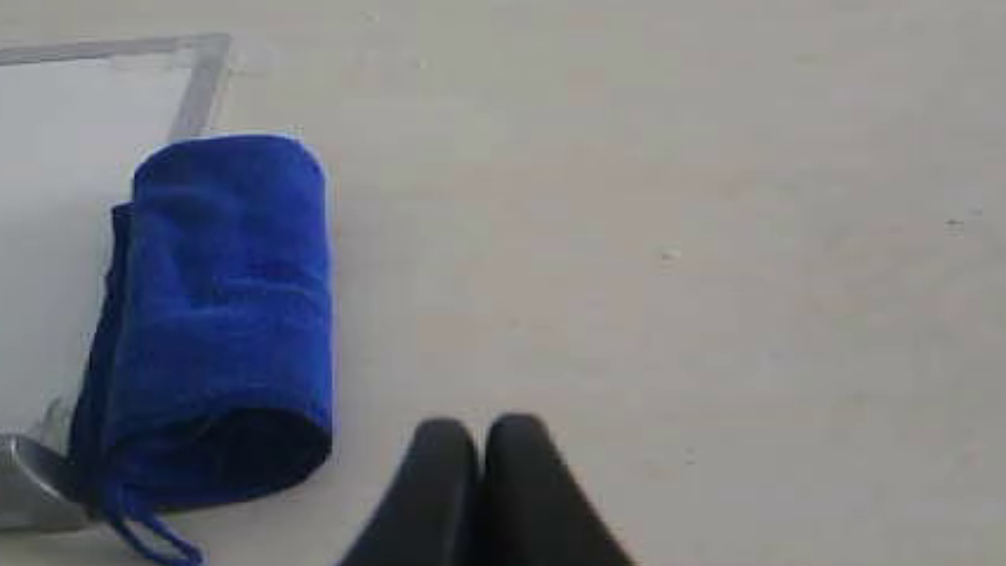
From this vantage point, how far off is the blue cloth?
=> 34.2 centimeters.
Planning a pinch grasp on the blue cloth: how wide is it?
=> Something like 8.4 centimeters.
